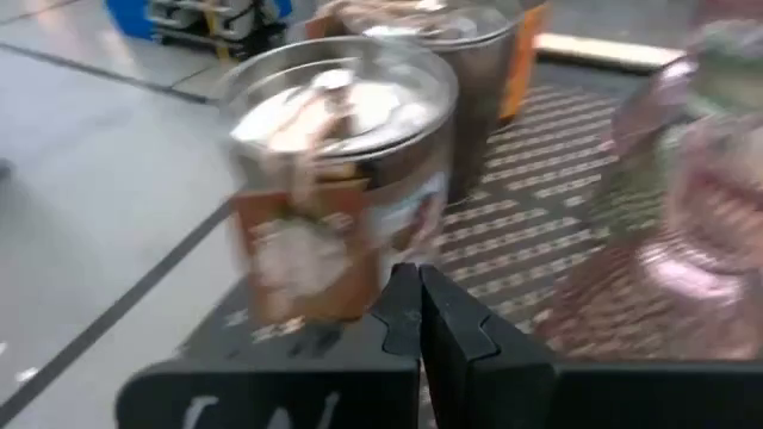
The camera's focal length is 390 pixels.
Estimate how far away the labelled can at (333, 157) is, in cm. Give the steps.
Physical span ~ 6.6 cm
Endpoints: (232, 148), (448, 168)
Apparent span = sqrt((448 - 232)**2 + (168 - 148)**2) = 217 px
Depth = focal length * physical span / apparent span = 390 * 6.6 / 217 = 11.9 cm
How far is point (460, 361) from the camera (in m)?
0.064
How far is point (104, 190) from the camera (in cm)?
174.1
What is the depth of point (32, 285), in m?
1.380
